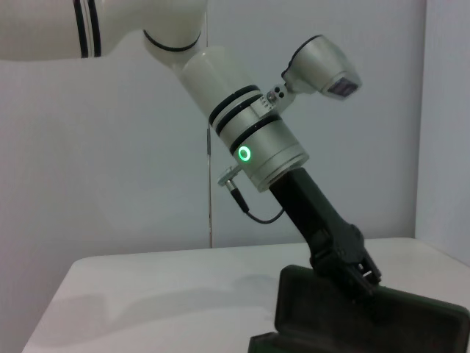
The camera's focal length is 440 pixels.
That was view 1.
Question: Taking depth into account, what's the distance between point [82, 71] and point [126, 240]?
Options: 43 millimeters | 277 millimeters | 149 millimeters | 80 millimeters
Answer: 277 millimeters

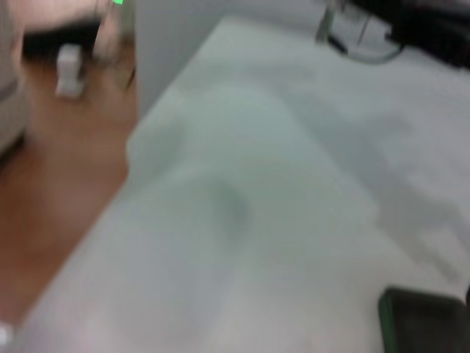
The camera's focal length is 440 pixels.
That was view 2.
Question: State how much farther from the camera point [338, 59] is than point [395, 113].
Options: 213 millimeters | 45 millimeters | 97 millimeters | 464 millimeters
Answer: 97 millimeters

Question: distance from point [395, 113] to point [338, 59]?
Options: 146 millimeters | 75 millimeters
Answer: 146 millimeters

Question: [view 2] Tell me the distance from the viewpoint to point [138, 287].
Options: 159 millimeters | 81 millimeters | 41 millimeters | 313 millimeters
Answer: 313 millimeters

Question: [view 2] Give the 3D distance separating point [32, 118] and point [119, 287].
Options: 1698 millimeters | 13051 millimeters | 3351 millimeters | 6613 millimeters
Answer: 1698 millimeters

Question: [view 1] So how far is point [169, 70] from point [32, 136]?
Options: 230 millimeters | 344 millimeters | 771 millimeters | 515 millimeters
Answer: 230 millimeters

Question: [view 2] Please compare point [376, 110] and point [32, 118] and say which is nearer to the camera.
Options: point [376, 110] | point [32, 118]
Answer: point [376, 110]

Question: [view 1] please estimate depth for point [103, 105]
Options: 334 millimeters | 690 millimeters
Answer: 690 millimeters

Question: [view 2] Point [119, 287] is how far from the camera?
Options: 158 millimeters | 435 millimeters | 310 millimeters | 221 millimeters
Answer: 310 millimeters

